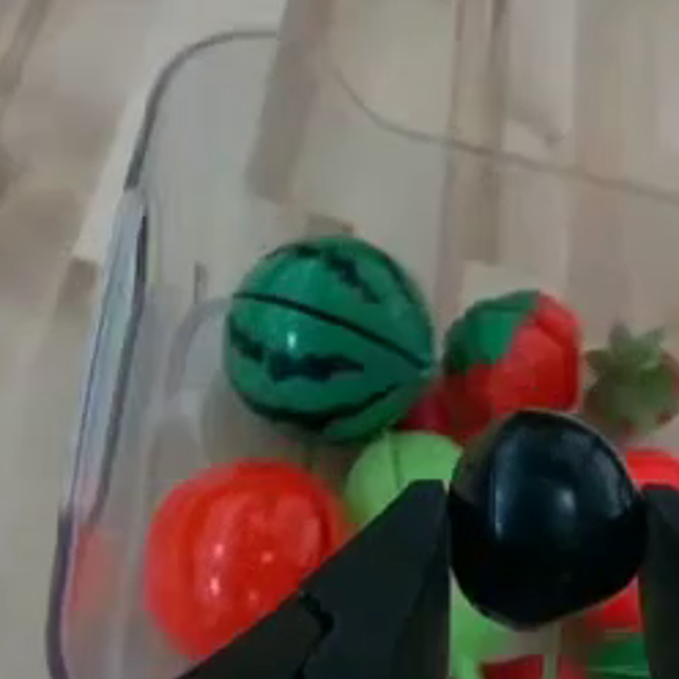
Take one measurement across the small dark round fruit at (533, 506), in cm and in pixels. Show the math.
Real size ≈ 2.2 cm
Opposite edges: (493, 426), (585, 610)
Apparent size = √((585 - 493)² + (610 - 426)²) = 206 px
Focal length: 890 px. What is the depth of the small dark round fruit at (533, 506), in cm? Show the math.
Depth = focal length · real size / apparent size = 890 · 2.2 / 206 = 9.5 cm
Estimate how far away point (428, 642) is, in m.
0.078
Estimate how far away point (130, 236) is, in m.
0.293
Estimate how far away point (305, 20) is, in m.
0.362
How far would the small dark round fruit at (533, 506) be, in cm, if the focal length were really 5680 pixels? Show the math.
Depth = focal length · real size / apparent size = 5680 · 2.2 / 206 = 60.7 cm
